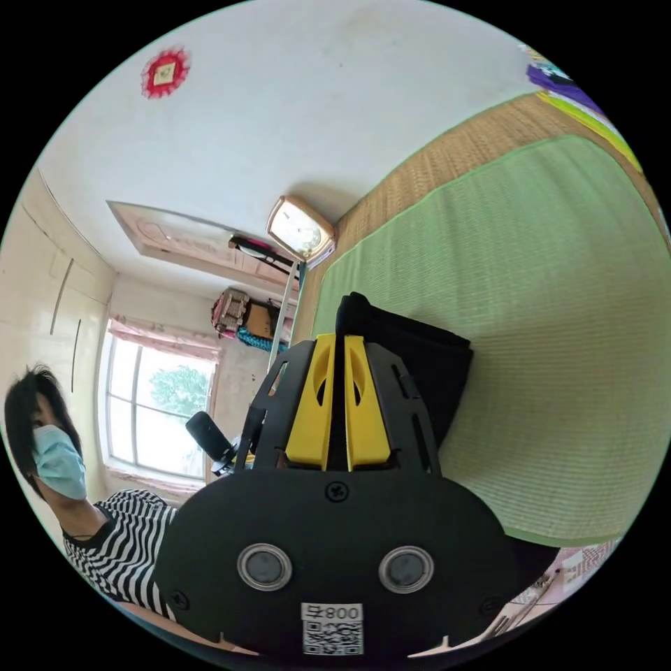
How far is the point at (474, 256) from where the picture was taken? 32.0 centimetres
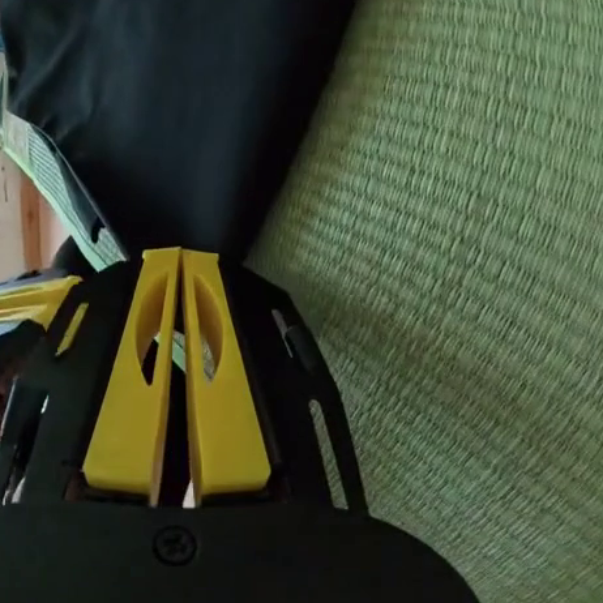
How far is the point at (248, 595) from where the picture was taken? 4.3 centimetres
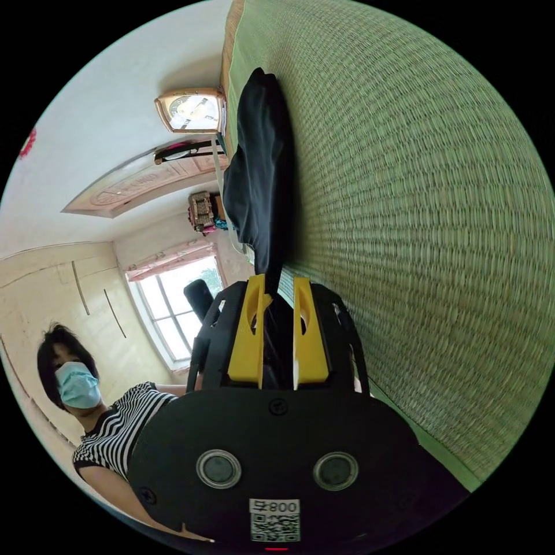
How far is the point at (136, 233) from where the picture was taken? 241.9 centimetres
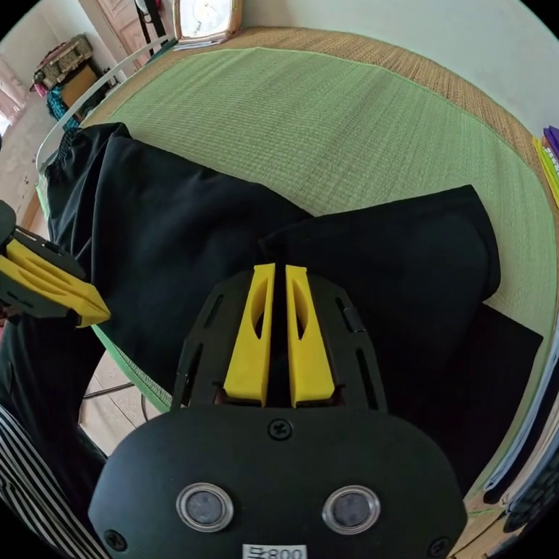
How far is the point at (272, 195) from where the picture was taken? 20.4 centimetres
